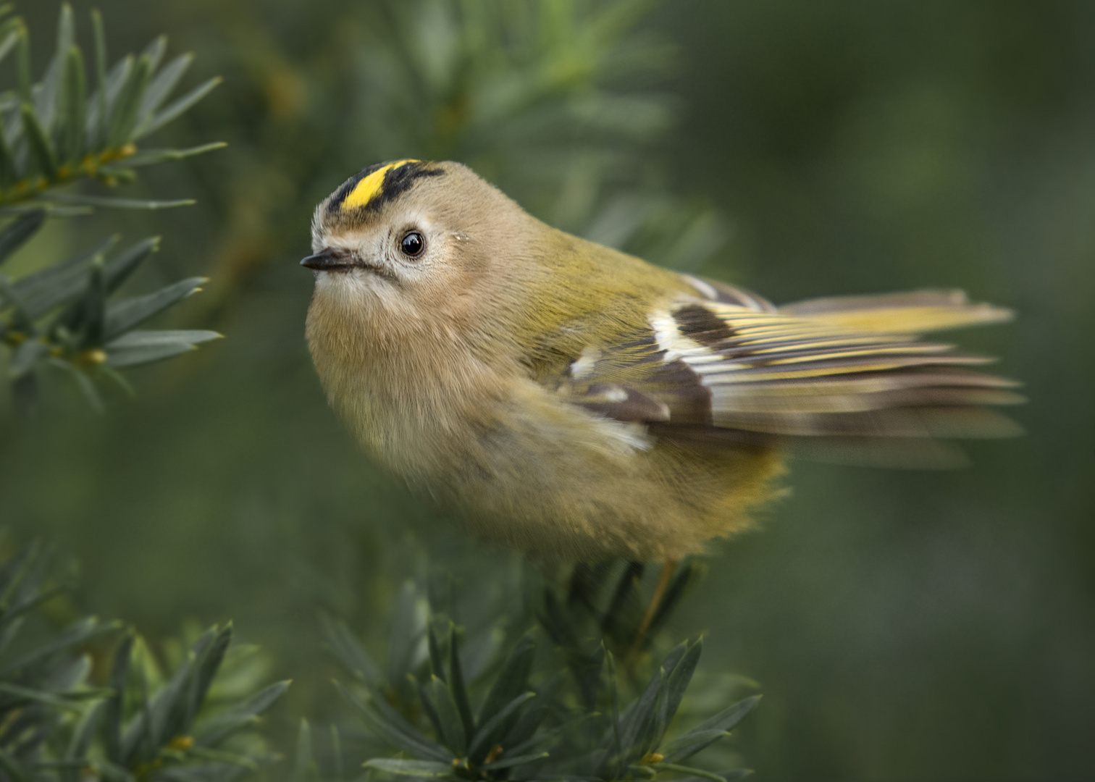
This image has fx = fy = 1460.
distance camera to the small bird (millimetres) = 160
